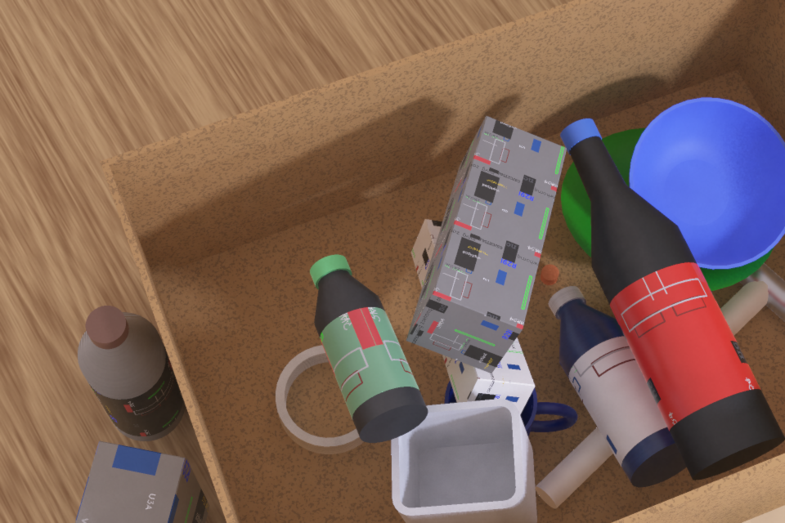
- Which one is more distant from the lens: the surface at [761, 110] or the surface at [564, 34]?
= surface at [761, 110]
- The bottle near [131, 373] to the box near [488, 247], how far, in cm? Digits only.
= 29.0
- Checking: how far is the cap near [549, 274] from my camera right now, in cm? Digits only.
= 125.1
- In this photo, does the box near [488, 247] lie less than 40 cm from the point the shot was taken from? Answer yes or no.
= no
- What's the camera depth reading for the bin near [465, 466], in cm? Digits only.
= 110.2
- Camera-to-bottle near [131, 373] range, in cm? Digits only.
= 107.2
